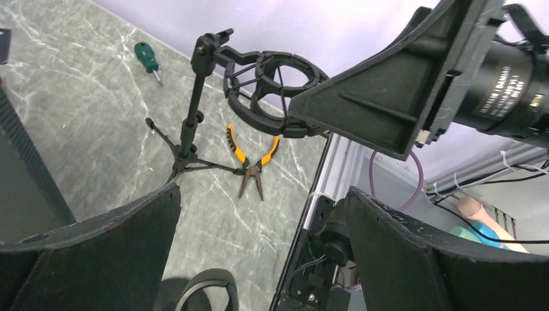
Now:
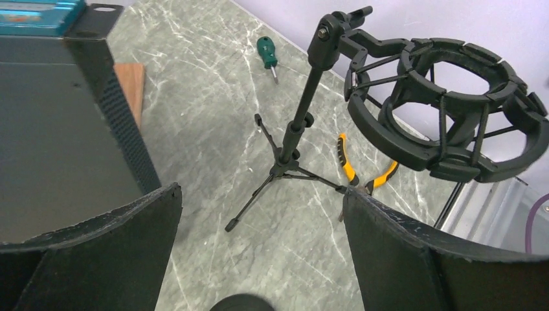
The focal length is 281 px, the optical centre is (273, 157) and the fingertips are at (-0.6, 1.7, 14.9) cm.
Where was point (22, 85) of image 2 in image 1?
out of view
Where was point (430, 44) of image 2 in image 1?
[272, 56]
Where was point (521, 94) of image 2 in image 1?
[322, 84]
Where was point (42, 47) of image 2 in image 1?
out of view
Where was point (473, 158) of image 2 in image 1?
[302, 122]
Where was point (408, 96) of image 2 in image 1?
[266, 90]
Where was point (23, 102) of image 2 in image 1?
out of view
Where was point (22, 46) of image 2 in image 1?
out of view
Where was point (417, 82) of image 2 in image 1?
[266, 82]
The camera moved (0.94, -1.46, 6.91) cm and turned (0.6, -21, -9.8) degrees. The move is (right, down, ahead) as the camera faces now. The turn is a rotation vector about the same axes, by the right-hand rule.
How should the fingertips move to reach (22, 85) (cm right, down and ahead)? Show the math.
In image 1: out of view, so can't triangulate
Estimated depth ≈ 16.0 cm
Right of the camera ≈ -14.6 cm
Down from the camera ≈ -4.2 cm
From the fingertips = (right, down, depth) - fingertips = (-14.6, -4.2, 16.0) - (-0.6, 1.7, 14.9) = (-14.0, -5.9, 1.1) cm
Between the fingers? no
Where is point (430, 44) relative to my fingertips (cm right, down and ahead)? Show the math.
In image 1: (272, 56)
Lens distortion: small, but the parallax is too slight for a reliable depth
Estimated depth ≈ 16.4 cm
Right of the camera ≈ 9.3 cm
Down from the camera ≈ -6.7 cm
From the fingertips = (right, down, depth) - fingertips = (9.3, -6.7, 16.4) - (-0.6, 1.7, 14.9) = (9.9, -8.4, 1.5) cm
Between the fingers? no
